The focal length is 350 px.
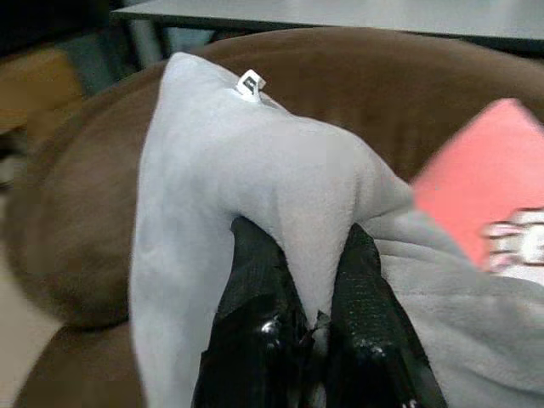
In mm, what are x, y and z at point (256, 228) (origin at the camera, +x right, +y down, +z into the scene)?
(-3, 6, 74)

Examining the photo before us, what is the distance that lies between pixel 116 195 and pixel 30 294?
161 millimetres

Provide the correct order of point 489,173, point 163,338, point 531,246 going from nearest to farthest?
point 163,338 → point 531,246 → point 489,173

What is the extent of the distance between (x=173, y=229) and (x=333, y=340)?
88 millimetres

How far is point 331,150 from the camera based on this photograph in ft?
0.252

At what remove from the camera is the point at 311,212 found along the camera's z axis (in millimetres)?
67

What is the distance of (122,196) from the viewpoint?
0.475m

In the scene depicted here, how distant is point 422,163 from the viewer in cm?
44.8

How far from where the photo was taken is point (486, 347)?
2.90 inches

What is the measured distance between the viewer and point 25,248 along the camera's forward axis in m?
0.427

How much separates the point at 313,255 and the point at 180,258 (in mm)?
78

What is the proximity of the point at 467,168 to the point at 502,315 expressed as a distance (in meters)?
0.318

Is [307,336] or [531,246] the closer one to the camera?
[307,336]

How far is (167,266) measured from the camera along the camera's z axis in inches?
5.31

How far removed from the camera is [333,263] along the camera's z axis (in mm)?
64

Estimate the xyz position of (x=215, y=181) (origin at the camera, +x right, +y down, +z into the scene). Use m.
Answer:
(-0.016, -0.005, 0.098)

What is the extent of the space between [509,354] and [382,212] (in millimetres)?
44

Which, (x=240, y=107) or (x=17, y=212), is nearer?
(x=240, y=107)

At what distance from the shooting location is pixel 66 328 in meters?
0.536

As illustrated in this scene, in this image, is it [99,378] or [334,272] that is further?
[99,378]

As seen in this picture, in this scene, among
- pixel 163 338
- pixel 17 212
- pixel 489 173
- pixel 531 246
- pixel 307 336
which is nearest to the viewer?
pixel 307 336

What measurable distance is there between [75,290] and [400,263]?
0.480 meters

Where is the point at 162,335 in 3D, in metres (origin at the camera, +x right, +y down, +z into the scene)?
(-0.044, 0.054, 0.136)
